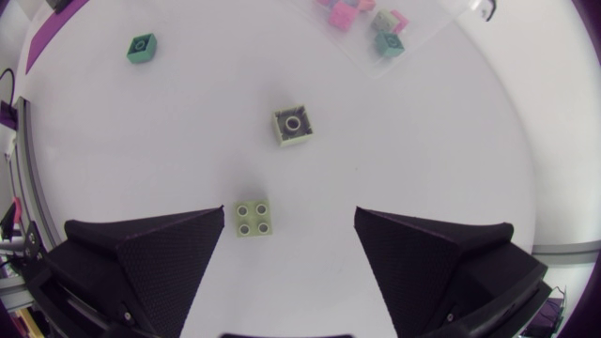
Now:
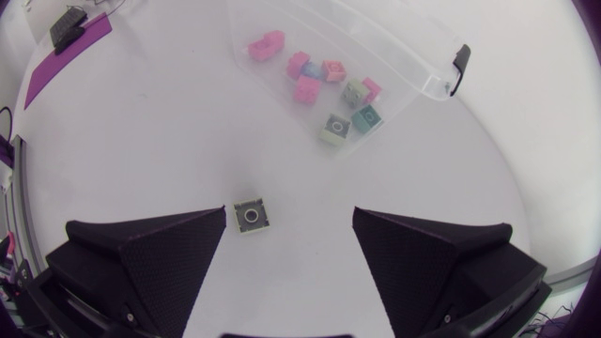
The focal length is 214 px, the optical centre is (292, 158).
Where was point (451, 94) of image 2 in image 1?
[487, 19]
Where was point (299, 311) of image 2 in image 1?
[338, 232]
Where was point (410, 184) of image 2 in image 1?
[437, 113]
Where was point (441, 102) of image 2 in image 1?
[461, 48]
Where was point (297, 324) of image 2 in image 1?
[336, 248]
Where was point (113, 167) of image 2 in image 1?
[131, 94]
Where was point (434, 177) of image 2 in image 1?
[457, 112]
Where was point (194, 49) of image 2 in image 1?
out of view
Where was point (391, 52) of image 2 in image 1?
out of view
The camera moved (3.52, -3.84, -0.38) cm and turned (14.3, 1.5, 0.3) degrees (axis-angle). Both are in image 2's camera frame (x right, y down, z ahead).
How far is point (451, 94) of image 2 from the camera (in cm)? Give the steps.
In image 1: (487, 19)
Lens distortion: too large to triangulate
Depth ≈ 11.6 cm
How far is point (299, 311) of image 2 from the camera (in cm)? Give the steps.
In image 1: (338, 232)
Lens distortion: too large to triangulate
Depth ≈ 18.3 cm
